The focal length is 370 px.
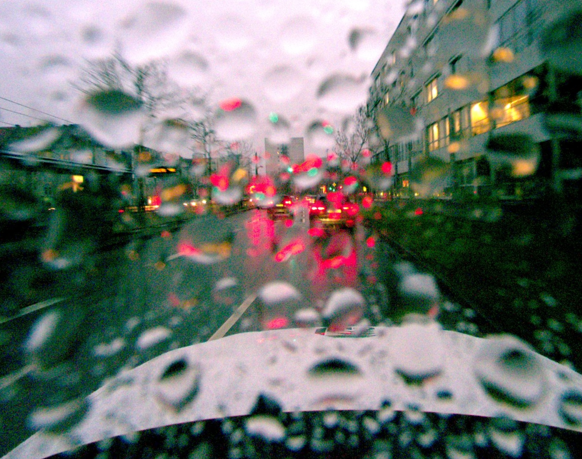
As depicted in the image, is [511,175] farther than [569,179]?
Yes

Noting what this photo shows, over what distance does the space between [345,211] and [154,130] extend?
10.4 metres

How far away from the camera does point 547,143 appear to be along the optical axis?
624 inches

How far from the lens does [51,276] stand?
25.9ft

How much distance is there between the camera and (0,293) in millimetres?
6716

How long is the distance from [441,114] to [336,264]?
62.1 ft

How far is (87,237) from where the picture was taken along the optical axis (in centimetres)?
1243

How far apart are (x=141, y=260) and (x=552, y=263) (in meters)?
8.65

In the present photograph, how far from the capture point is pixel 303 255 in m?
13.5

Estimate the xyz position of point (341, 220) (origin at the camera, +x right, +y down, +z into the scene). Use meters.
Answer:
(1.92, -0.32, 13.32)

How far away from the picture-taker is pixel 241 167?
144ft

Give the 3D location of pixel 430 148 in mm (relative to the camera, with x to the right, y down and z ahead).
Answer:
(12263, -6903, 29887)

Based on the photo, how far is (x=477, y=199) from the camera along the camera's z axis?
72.9ft

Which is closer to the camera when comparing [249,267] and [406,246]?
[249,267]

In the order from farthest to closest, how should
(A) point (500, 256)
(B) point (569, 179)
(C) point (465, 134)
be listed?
(C) point (465, 134) > (B) point (569, 179) > (A) point (500, 256)

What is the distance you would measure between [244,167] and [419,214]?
3038cm

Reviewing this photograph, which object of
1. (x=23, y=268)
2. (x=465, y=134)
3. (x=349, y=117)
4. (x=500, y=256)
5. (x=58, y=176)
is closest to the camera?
(x=500, y=256)

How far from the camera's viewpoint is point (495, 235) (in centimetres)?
829

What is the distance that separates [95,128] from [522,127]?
1965 cm

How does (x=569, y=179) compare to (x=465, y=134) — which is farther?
(x=465, y=134)

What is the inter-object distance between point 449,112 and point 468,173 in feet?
15.2

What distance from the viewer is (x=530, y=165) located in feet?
80.4

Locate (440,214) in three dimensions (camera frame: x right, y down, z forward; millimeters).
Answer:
(6410, -588, 14836)
